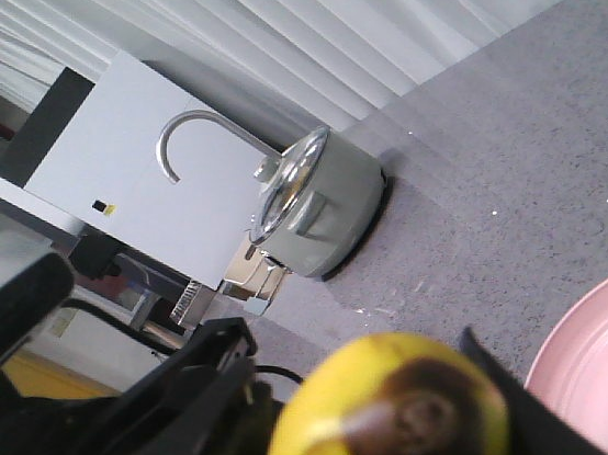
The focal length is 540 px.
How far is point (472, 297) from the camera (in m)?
0.54
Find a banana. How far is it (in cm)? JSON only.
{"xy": [393, 432], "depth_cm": 7.0}
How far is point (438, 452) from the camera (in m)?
0.07
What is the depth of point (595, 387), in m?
0.36
